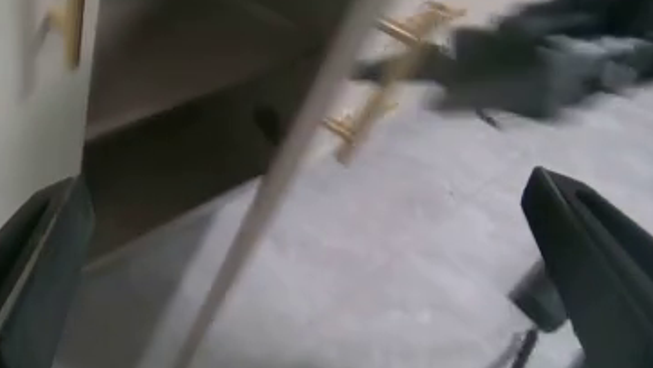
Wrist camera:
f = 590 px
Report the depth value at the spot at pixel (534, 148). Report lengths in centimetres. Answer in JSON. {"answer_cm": 157.9}
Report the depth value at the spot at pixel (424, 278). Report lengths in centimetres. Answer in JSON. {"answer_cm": 116.1}
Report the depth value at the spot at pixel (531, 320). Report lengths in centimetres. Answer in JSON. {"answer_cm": 122.5}
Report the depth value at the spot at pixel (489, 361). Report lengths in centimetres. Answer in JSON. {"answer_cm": 111.6}
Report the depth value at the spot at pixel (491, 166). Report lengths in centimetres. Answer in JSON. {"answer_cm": 145.9}
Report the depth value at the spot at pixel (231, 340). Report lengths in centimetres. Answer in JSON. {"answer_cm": 91.9}
